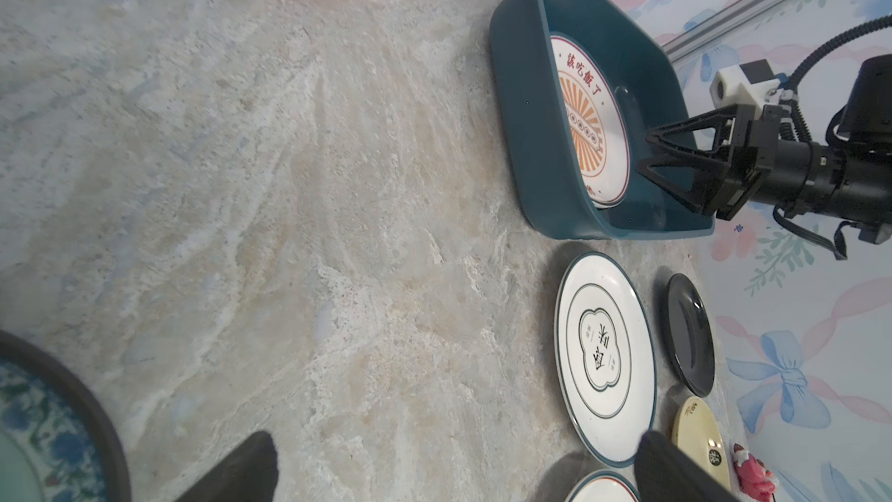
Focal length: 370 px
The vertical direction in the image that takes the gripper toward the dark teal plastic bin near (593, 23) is up.
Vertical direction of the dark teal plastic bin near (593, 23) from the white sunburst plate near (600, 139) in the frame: up
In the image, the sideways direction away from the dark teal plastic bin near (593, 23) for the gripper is left.
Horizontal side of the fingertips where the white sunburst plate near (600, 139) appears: right
